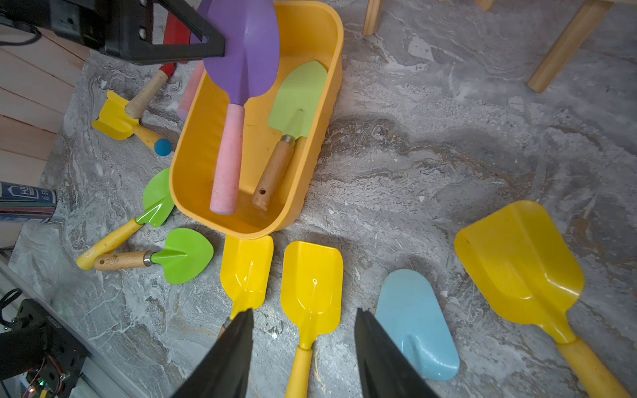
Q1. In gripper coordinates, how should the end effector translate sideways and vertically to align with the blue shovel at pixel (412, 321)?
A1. Right: 0.099 metres, down: 0.102 metres

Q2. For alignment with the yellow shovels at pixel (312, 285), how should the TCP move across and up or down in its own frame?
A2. Right: 0.006 metres, down: 0.105 metres

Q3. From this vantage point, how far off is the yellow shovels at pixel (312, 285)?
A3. 0.247 metres

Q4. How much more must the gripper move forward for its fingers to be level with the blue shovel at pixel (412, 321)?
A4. 0.075 metres

